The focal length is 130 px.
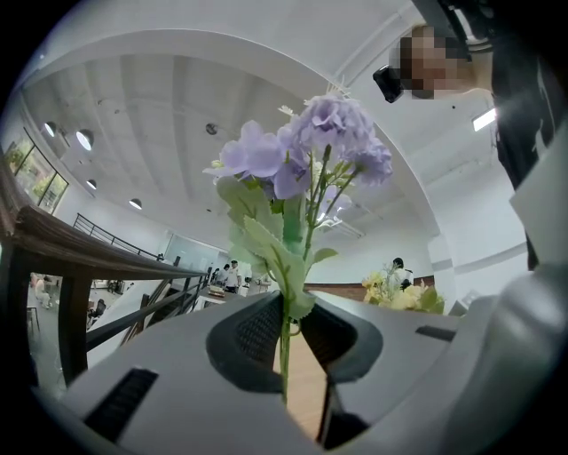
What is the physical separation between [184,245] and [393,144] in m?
6.904

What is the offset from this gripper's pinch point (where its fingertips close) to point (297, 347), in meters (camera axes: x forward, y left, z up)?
(0.429, -0.054, -0.552)

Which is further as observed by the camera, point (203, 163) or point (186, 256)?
point (186, 256)

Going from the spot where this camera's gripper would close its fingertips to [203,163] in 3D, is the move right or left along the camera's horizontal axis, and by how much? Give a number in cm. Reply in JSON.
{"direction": "left", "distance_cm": 211.0}

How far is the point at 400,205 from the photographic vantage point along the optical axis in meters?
2.801

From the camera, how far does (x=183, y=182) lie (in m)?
3.628

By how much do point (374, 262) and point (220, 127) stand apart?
4.351 metres

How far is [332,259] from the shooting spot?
4.301 meters

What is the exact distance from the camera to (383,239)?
9.892 feet

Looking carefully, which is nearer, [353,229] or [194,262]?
[353,229]

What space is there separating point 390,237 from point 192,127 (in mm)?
5160

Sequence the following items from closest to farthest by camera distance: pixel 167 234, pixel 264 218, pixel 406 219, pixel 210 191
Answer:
pixel 264 218, pixel 406 219, pixel 210 191, pixel 167 234

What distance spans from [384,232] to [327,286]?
7.966ft

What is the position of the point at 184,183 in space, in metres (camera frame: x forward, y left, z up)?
(3.661, 3.311, 1.418)

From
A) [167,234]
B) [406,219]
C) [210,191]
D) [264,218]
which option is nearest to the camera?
[264,218]

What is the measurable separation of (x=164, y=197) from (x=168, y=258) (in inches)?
99.69

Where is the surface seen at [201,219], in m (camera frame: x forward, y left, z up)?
(5.092, 3.551, 0.290)

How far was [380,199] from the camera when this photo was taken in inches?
109.41

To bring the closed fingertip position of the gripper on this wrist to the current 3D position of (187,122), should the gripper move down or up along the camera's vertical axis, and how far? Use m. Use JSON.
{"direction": "up", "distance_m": 2.146}

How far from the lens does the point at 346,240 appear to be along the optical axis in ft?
13.374

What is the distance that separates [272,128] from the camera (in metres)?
2.060

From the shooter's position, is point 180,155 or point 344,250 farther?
point 344,250

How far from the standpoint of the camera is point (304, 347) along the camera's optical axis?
1.787 ft

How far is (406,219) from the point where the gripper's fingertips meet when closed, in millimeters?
3863

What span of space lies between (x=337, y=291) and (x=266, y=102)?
191.32 inches

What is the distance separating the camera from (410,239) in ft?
7.910

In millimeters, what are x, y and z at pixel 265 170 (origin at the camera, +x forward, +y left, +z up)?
(96, 15, 43)
